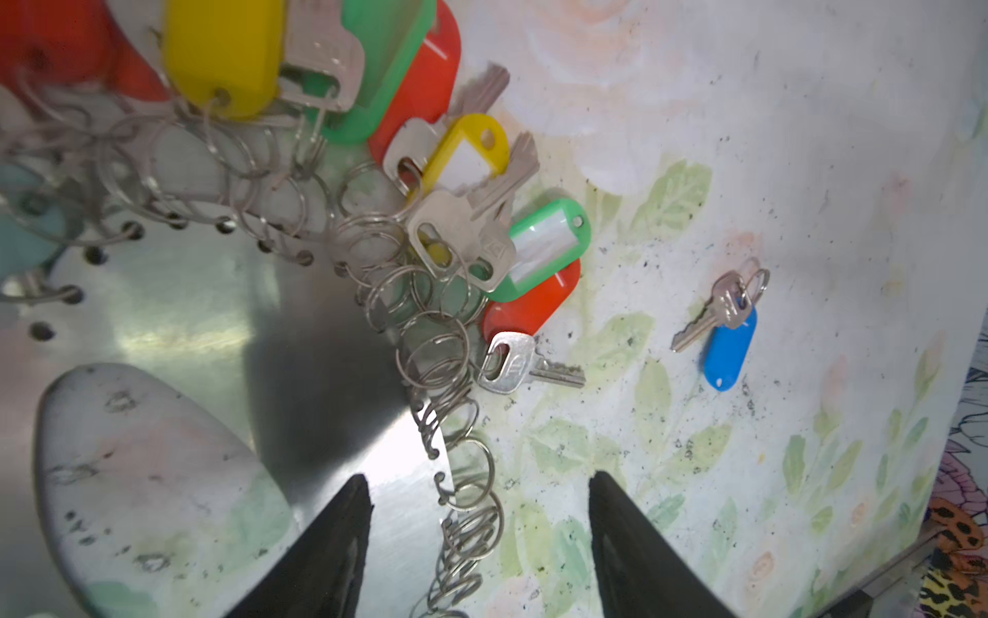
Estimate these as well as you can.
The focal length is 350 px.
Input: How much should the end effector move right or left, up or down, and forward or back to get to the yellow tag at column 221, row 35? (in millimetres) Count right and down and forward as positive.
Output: [-58, -102, 35]
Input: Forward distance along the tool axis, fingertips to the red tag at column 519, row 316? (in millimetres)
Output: 53
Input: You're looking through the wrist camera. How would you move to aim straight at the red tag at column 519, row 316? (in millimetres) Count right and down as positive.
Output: [16, -23]
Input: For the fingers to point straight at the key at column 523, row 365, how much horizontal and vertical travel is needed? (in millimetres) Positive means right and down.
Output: [18, -4]
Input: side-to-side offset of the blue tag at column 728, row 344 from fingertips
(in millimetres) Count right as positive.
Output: 131
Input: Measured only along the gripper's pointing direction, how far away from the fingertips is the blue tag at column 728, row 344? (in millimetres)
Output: 88
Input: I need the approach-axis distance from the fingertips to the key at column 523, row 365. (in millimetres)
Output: 49
